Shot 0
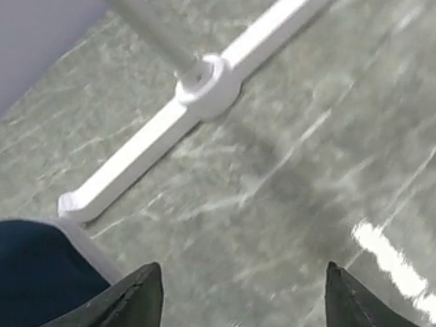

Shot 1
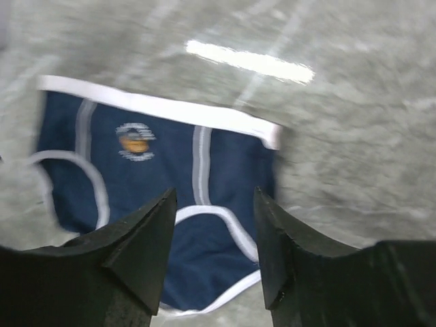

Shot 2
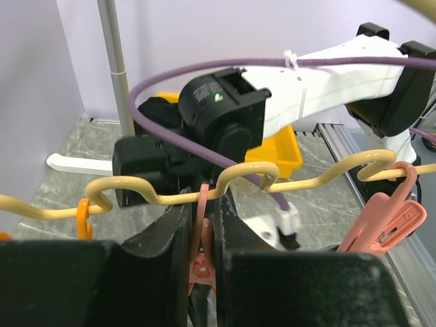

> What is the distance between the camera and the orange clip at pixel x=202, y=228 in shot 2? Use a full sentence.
The depth at the orange clip at pixel x=202, y=228 in shot 2 is 4.6 in.
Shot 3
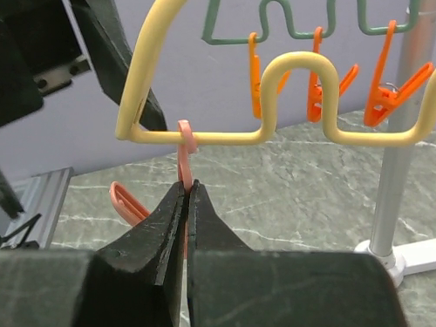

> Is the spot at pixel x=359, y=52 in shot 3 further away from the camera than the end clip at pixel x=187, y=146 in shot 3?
yes
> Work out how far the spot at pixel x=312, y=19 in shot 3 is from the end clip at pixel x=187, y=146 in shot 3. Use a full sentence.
The vector from the spot at pixel x=312, y=19 in shot 3 to the end clip at pixel x=187, y=146 in shot 3 has a length of 22.4 in.
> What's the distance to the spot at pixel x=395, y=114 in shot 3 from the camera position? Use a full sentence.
Measured from the camera, the spot at pixel x=395, y=114 in shot 3 is 11.8 in away.
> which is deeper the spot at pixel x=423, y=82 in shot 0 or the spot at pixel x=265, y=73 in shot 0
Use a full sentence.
Ranking the spot at pixel x=423, y=82 in shot 0 and the spot at pixel x=265, y=73 in shot 0 by depth, the farther comes out as the spot at pixel x=265, y=73 in shot 0.
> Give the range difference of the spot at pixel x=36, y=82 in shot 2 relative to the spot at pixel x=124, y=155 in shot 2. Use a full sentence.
Relative to the spot at pixel x=124, y=155 in shot 2, the spot at pixel x=36, y=82 in shot 2 is further back by 11.7 in.
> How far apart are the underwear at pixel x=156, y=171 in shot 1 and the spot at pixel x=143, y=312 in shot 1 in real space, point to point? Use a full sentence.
The direct distance between the underwear at pixel x=156, y=171 in shot 1 and the spot at pixel x=143, y=312 in shot 1 works out to 6.4 in.
